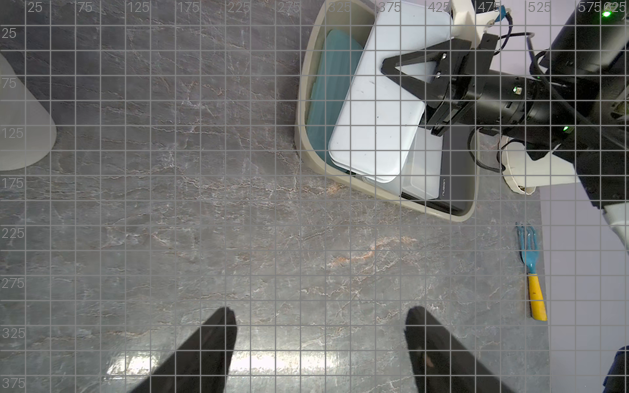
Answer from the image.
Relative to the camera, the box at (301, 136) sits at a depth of 25.3 cm.
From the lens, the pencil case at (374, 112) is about 25.3 cm away.
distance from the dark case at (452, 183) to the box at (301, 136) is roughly 28.2 cm
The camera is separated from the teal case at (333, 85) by 33.1 cm.
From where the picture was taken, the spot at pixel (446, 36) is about 24.7 cm away.
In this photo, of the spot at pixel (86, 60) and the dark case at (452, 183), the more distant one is the dark case at (452, 183).
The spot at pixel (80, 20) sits 22.9 cm from the camera.
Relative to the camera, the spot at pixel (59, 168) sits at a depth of 20.8 cm.
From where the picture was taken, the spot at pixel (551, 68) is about 20.9 cm away.
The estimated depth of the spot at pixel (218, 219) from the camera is 26.1 cm.
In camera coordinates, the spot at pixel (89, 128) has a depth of 22.1 cm.
